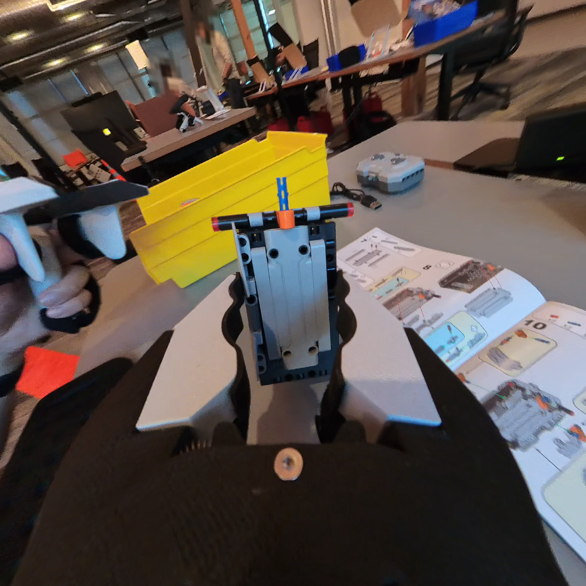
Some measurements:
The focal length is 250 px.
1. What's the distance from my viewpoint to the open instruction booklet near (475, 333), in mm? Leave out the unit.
175
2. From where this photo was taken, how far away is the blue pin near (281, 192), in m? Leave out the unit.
0.122
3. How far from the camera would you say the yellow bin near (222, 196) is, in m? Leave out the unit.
0.308
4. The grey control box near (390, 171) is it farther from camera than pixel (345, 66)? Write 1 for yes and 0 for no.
0
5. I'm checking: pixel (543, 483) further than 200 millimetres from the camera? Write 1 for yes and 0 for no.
0
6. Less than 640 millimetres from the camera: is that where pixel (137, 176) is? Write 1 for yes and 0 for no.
0
